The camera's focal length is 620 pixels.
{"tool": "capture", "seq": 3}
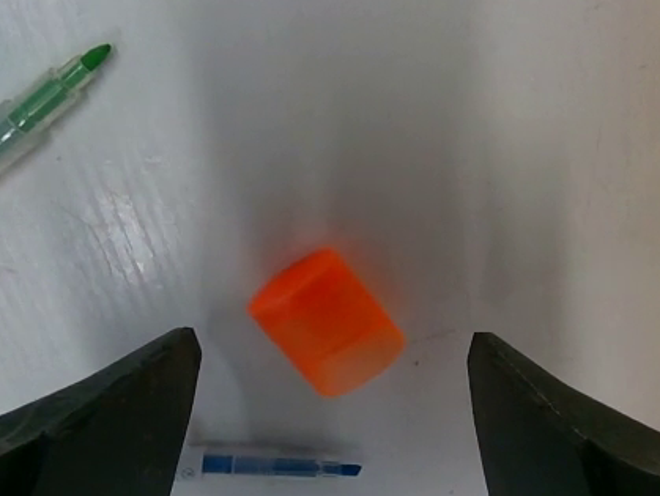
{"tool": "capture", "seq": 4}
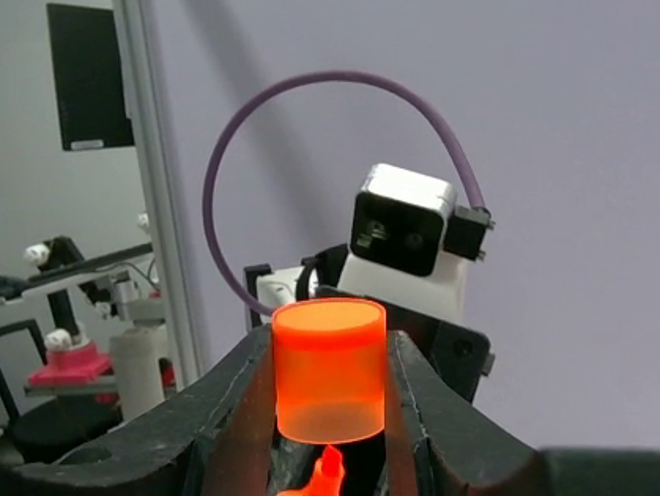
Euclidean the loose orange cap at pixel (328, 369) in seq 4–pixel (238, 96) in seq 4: 0.710 metres.
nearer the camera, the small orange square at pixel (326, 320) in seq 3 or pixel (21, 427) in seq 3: Pixel (21, 427) in seq 3.
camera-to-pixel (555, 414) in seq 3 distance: 0.089 metres.
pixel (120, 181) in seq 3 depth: 0.142 metres.
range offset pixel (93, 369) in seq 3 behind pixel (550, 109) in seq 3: 0.031 metres.
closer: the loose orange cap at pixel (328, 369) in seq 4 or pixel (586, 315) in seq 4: The loose orange cap at pixel (328, 369) in seq 4.
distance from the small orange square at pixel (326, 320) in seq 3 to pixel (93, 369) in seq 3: 0.067 metres.
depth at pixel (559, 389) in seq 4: 0.777 metres.
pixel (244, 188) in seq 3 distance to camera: 0.143 metres.
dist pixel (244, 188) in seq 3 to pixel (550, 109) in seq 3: 0.070 metres.
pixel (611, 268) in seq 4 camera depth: 0.740 metres.
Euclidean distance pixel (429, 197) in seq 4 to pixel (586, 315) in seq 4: 0.567 metres.
